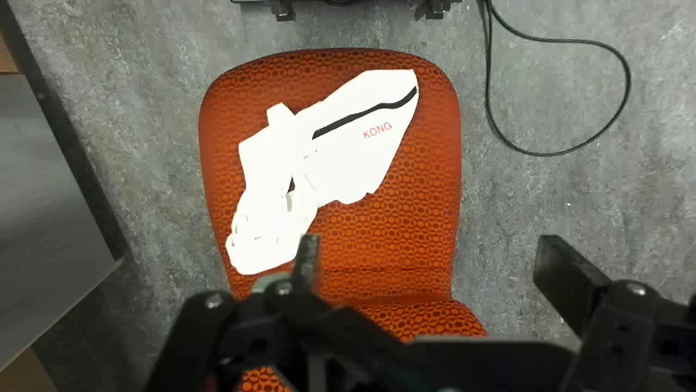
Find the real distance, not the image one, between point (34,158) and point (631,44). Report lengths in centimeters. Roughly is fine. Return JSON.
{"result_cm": 167}
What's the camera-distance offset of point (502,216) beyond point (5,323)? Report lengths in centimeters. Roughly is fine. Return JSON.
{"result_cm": 43}
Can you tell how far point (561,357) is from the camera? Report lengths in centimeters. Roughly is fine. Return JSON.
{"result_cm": 9}
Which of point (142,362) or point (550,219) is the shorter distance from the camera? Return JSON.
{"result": "point (550,219)"}
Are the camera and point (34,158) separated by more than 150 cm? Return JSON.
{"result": false}
